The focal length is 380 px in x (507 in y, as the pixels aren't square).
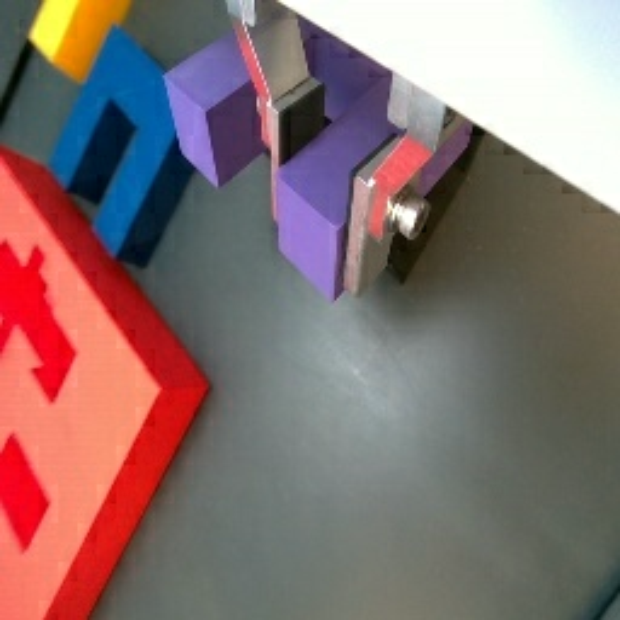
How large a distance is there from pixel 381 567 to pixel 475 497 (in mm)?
62

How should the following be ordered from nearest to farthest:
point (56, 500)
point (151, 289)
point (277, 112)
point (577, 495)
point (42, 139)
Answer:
point (277, 112) < point (577, 495) < point (56, 500) < point (151, 289) < point (42, 139)

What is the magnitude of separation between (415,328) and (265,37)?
14.5cm

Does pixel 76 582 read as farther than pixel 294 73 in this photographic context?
Yes

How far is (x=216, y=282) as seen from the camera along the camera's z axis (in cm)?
27.3

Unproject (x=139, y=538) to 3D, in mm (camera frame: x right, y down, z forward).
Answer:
(-122, 127, 281)

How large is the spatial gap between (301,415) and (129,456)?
106 mm

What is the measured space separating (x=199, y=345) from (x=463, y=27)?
24.0cm

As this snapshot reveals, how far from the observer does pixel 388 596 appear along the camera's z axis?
0.216 metres

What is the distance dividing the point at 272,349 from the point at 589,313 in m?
0.179

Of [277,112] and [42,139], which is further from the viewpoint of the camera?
[42,139]

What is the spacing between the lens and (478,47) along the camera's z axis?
0.064 metres

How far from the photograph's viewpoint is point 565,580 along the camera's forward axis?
18.7 centimetres

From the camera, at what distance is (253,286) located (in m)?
0.262

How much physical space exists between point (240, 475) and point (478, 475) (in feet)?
0.482

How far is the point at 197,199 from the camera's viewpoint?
0.285 metres

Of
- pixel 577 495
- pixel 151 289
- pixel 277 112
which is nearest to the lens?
pixel 277 112

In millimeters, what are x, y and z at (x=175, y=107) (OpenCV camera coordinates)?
(-60, -73, 179)

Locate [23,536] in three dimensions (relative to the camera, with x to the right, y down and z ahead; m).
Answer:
(-0.190, 0.114, 0.256)

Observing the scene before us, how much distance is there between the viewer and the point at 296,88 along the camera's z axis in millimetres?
140

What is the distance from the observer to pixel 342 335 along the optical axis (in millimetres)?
238

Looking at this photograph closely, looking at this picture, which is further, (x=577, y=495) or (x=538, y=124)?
(x=577, y=495)

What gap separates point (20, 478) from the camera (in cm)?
26.4
